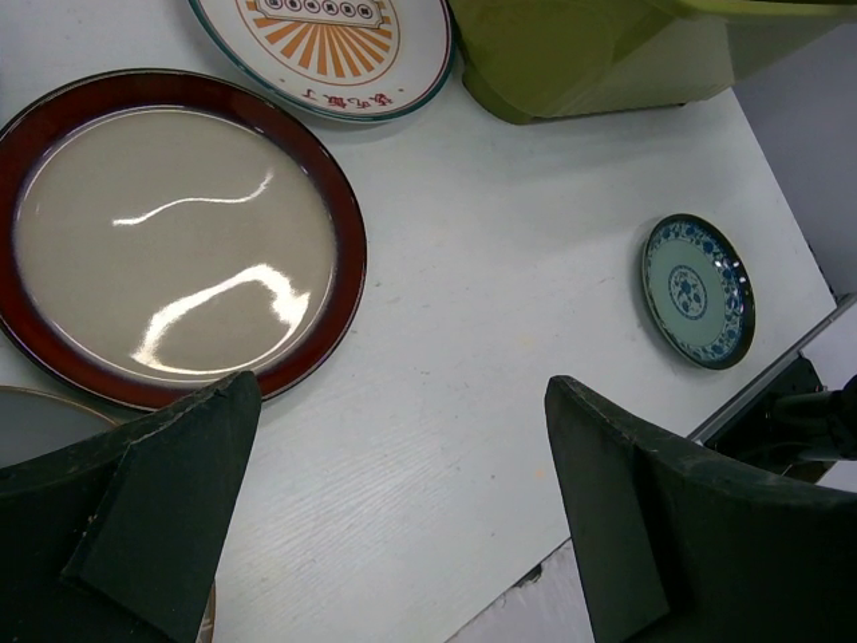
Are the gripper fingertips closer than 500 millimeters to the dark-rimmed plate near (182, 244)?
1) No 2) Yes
2

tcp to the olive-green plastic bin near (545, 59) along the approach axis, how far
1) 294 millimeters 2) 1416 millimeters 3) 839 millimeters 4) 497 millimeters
1

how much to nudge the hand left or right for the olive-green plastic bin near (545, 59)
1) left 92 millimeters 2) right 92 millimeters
2

